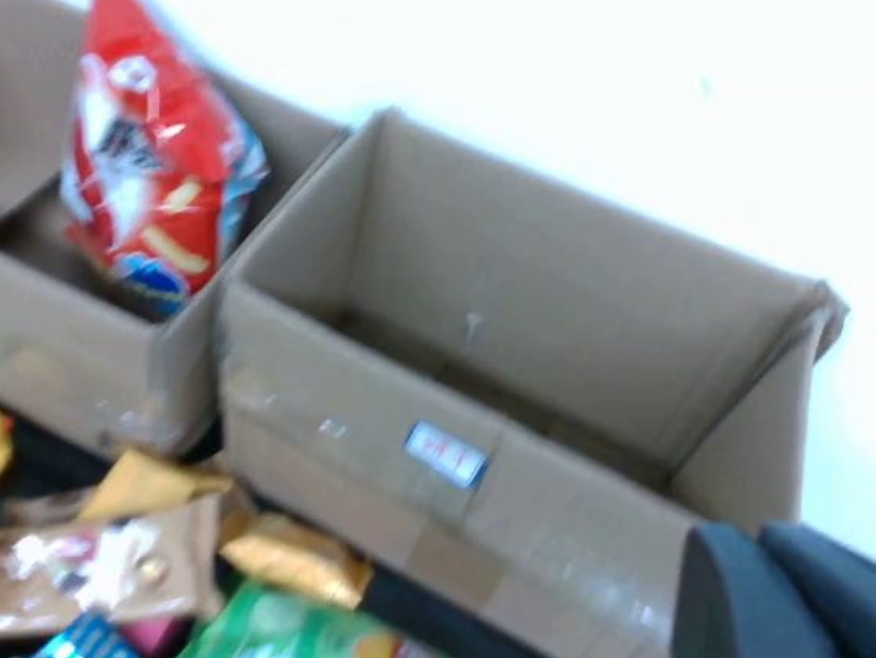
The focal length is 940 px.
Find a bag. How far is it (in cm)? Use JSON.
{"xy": [152, 163], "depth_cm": 57.4}
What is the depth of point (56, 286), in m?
0.469
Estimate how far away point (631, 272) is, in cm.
56.9
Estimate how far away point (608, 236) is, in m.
0.560
